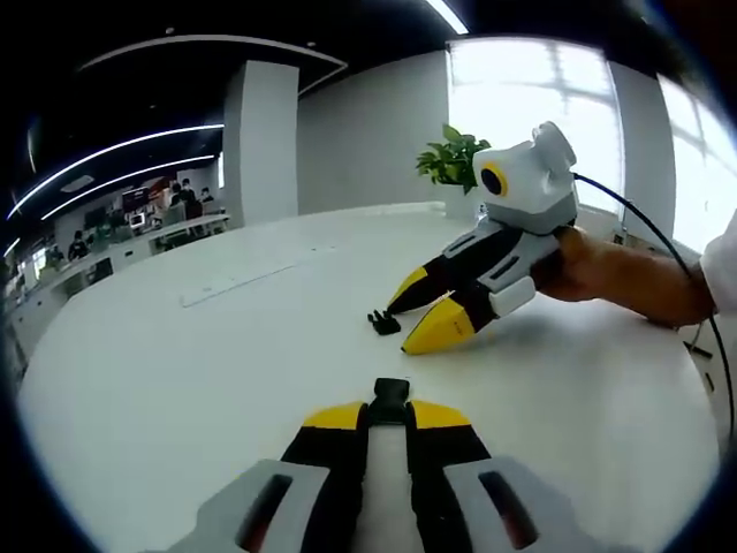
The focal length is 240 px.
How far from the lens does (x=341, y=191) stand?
279.4cm

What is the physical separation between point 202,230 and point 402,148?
8.869 feet

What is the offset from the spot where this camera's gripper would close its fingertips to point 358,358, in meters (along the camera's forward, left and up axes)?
(0.040, 0.011, 0.002)

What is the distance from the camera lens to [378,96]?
2061mm

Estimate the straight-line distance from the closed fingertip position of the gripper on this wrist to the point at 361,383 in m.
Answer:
0.02

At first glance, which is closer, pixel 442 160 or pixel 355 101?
pixel 442 160

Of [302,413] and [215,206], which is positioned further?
[215,206]

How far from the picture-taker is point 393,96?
6.503 feet

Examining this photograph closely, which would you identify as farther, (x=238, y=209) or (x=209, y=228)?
(x=209, y=228)

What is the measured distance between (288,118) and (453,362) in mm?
2533

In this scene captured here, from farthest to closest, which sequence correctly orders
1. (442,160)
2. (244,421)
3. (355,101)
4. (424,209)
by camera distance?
(355,101) → (424,209) → (442,160) → (244,421)

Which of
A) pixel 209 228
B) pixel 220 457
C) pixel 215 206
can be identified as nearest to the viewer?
pixel 220 457

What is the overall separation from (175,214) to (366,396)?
3695 mm

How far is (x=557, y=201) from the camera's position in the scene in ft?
0.42

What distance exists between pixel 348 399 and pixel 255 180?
229.6 cm

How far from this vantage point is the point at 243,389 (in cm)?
13.0

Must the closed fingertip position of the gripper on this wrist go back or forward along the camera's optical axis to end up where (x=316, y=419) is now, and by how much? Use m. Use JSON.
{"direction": "back", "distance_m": 0.037}

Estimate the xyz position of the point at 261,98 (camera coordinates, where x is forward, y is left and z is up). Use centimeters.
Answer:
(152.7, 106.8, 174.3)

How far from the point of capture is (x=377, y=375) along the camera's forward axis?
150 millimetres

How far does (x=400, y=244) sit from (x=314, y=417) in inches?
15.56

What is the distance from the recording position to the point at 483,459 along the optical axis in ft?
0.20

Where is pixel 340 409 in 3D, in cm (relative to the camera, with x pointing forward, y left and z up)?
(9.5, 1.7, -5.2)

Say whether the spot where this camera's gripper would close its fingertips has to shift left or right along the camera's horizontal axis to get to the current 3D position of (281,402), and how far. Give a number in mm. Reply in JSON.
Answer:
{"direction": "left", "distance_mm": 55}

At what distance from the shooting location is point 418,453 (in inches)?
2.81

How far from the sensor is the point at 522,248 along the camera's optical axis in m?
0.16

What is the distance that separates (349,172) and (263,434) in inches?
115.21

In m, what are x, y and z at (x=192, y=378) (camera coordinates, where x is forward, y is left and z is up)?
(0.131, 0.136, -0.065)
